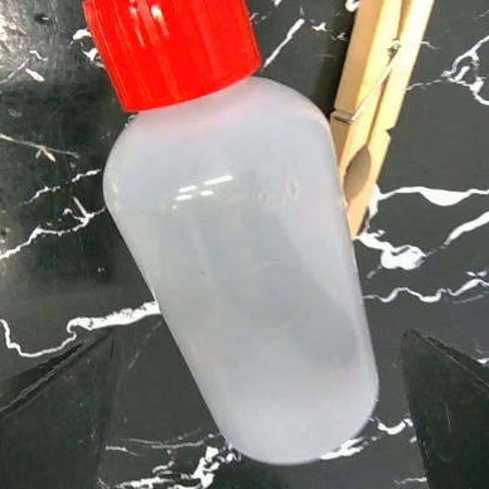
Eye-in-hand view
Along the approach direction, how far must the gripper still advance to reach the red cap (centimeters)? Format: JSON
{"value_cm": 1.6}
Check whether the end effector's approach axis comes within 4.3 cm of the red cap. Format: JSON
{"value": false}
From the jaws, how far left or right is the translucent bottle (centimeters)? Format: JSON Use signs: + is right.
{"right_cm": -0.7}
